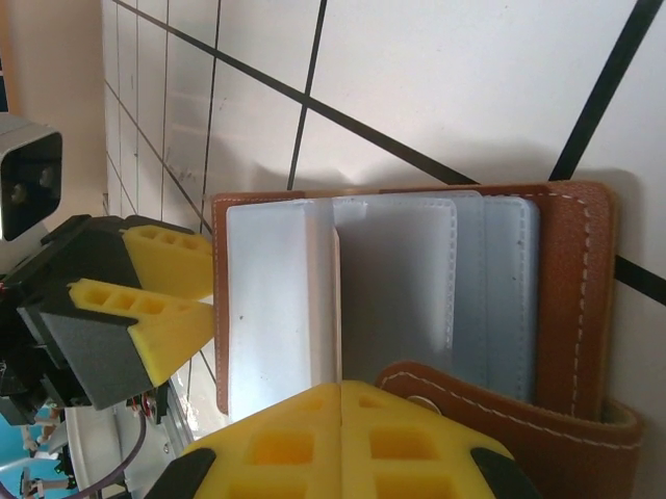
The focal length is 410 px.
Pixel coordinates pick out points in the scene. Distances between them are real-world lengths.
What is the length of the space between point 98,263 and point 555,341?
22.5cm

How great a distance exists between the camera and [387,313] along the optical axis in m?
0.116

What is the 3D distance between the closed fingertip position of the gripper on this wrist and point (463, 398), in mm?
27

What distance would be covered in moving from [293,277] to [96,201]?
2.166 feet

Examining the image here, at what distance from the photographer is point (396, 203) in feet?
0.348

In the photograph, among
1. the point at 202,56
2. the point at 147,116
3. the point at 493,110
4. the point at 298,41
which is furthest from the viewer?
the point at 147,116

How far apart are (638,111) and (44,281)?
222 millimetres

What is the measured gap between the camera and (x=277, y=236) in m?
0.144

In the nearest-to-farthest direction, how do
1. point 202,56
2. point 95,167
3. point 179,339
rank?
1. point 179,339
2. point 202,56
3. point 95,167

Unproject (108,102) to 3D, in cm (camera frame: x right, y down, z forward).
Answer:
(-30.1, -20.4, 54.7)

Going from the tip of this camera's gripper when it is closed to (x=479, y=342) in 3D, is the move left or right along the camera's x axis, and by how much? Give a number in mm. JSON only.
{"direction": "right", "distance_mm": 33}

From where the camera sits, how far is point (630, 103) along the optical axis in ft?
0.231

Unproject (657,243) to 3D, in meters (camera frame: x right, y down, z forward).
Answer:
(0.055, -0.002, 0.070)

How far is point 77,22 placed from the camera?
0.528 metres

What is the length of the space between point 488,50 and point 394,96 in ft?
0.100

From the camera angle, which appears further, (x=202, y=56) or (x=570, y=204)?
(x=202, y=56)

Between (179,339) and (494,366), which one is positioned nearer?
(494,366)

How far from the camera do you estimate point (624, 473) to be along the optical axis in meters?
0.068

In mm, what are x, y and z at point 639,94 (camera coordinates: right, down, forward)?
(52, -27, 69)

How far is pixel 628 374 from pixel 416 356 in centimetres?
4.6

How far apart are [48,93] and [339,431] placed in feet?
2.199

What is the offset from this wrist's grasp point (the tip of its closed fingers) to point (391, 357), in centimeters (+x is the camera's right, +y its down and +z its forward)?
(1.5, -0.5, 2.2)

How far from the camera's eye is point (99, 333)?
0.549ft

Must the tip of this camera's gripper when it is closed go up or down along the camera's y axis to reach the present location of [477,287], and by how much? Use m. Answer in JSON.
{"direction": "up", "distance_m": 0.027}

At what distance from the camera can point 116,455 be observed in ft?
2.532

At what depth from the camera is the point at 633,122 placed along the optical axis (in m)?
0.070

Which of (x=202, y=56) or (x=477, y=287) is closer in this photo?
(x=477, y=287)
